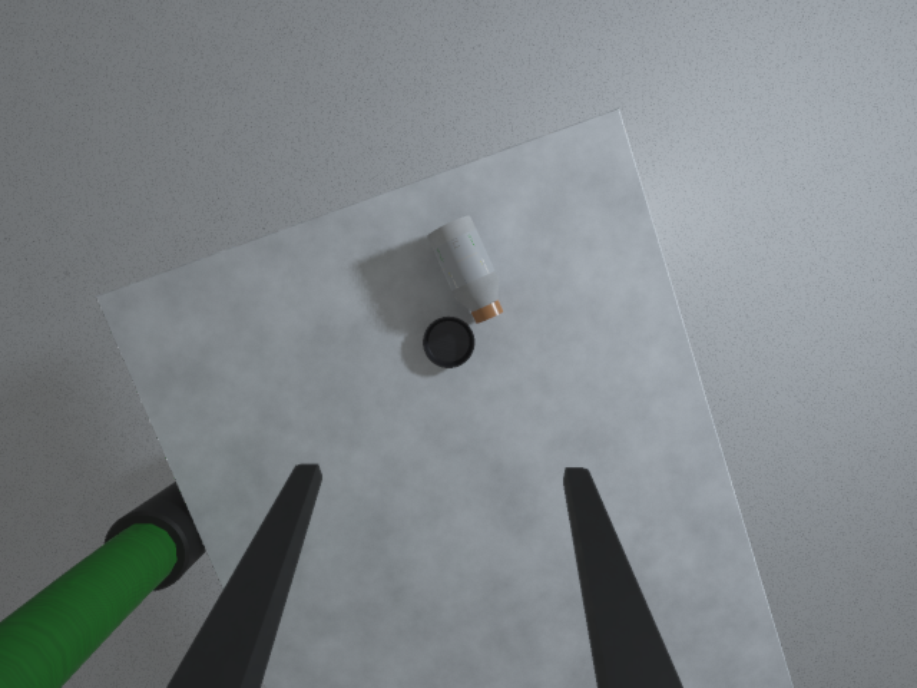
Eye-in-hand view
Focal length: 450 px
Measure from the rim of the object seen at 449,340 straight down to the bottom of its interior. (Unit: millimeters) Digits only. 9
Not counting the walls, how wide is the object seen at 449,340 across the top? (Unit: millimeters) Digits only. 51
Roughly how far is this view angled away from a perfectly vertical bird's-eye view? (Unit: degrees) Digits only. 6
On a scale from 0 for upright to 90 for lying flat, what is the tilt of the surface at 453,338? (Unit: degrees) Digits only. 90
